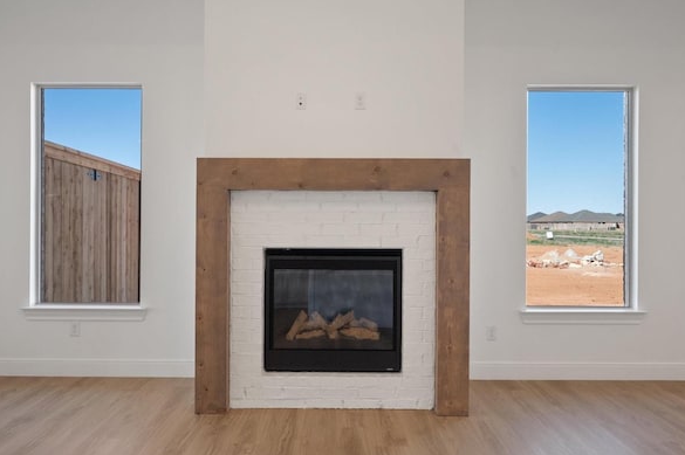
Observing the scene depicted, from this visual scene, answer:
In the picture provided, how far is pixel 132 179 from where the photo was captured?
3.60m

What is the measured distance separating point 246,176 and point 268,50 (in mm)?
778

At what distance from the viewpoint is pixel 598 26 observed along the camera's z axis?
3.53 meters

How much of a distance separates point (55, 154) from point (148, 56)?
106 centimetres

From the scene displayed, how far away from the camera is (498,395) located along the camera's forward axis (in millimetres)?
3149

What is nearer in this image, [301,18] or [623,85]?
[301,18]

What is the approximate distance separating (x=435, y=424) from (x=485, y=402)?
528 millimetres

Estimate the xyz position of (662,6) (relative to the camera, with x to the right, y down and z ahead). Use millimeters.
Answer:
(2353, -1630, 3525)

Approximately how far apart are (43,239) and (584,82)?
4.25 meters

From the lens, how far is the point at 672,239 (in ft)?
11.6

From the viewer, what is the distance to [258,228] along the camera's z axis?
2.89 meters

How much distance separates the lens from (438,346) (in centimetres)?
280

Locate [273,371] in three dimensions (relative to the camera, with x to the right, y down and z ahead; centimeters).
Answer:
(-42, 88, 288)

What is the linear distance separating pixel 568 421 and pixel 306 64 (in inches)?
102

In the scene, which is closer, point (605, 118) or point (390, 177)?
point (390, 177)

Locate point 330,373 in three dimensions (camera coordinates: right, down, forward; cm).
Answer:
(-7, 89, 289)

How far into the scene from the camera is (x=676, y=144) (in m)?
3.53

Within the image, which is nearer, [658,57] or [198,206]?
[198,206]

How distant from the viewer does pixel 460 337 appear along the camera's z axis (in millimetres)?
2792

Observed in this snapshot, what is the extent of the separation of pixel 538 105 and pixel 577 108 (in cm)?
31

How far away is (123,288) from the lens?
365 centimetres
